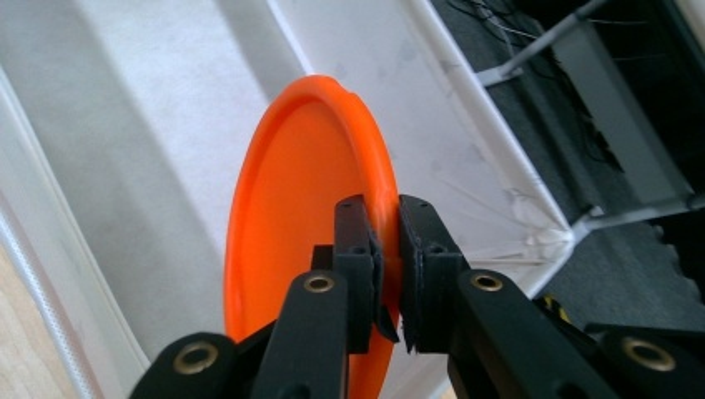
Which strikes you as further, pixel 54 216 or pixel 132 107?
pixel 132 107

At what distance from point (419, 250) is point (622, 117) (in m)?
1.469

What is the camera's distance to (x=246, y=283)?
240mm

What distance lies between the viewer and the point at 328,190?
0.180m

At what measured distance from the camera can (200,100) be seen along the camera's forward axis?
1.178ft

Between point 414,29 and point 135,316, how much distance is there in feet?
1.064

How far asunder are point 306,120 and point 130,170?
0.707 ft

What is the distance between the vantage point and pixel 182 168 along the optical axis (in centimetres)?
33.7

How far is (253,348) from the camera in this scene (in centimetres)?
6.4

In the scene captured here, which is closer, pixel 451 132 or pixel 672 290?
pixel 451 132

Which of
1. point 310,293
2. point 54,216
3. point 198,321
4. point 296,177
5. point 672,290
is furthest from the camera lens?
point 672,290

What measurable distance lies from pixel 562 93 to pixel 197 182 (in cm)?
177.0

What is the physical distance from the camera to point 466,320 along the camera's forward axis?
6.6cm

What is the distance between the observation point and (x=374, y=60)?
1.100 feet

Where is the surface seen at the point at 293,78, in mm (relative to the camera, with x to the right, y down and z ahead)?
(-66, -135, 406)

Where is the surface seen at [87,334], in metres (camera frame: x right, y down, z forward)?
(-0.137, 0.071, 0.186)

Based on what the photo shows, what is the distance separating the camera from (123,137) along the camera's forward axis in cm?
32.4

